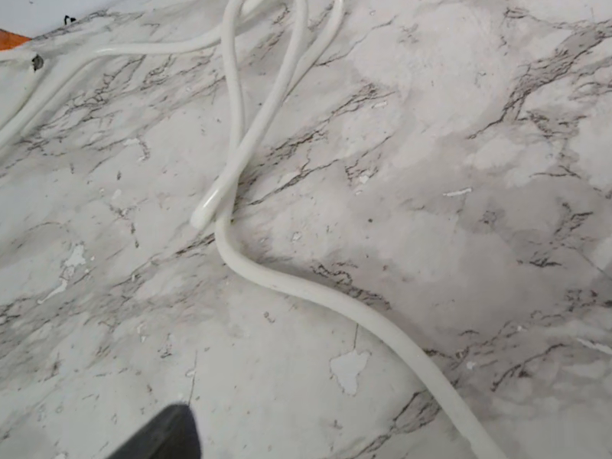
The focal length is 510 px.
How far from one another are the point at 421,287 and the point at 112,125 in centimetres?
22.7

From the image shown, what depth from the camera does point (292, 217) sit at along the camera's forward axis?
257 millimetres

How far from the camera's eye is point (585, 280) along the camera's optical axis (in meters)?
0.183

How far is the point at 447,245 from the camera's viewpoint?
0.705ft

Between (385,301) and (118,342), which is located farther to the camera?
(118,342)

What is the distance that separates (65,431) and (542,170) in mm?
226

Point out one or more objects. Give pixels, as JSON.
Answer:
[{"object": "white cord", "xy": [251, 134]}]

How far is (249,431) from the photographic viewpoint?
0.727ft

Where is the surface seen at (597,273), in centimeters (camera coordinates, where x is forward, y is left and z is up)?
(18.2, -11.2, -1.7)

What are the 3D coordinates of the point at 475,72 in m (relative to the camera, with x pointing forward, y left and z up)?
(0.247, -0.087, 0.075)

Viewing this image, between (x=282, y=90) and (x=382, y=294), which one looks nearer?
(x=382, y=294)

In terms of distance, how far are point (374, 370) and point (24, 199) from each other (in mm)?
241

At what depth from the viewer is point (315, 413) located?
0.695ft

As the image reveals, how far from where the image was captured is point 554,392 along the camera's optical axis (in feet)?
0.572

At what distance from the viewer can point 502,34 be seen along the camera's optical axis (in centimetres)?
25.0

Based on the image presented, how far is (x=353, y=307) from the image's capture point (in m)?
0.217

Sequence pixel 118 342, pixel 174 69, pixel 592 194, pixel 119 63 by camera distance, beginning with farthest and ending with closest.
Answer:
1. pixel 119 63
2. pixel 174 69
3. pixel 118 342
4. pixel 592 194
